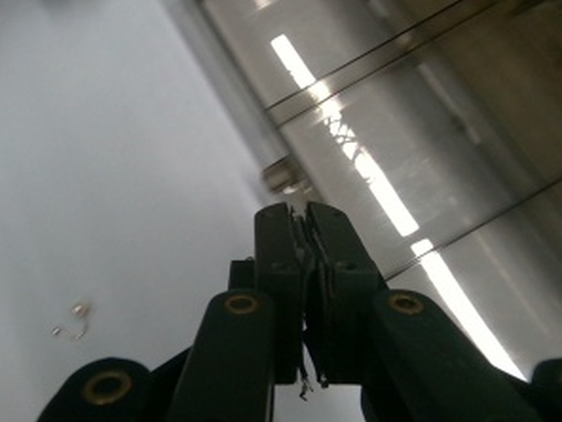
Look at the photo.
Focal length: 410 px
the point at [69, 29] further from lens than the point at [390, 248]
(yes/no)
Answer: Yes
What's the distance between the point at [245, 217] and the point at [551, 38]? (in m) Just the number.
Answer: 0.108
Guess how far the point at [4, 232] is from the lens. (in m) Just the number.
Answer: 0.161
What depth would a depth sensor at the camera report for the point at [397, 166]? (in m) Just the number.
Answer: 0.160
Need depth of the point at [245, 217] from the camera. (in m) Just the number.
Answer: 0.158
Can you estimate how far the point at [69, 29] is from the point at [397, 166]? (in m) Just the number.
Answer: 0.156
Give the depth of the point at [509, 156] relative to the camera. (in m) Just the number.
Answer: 0.159
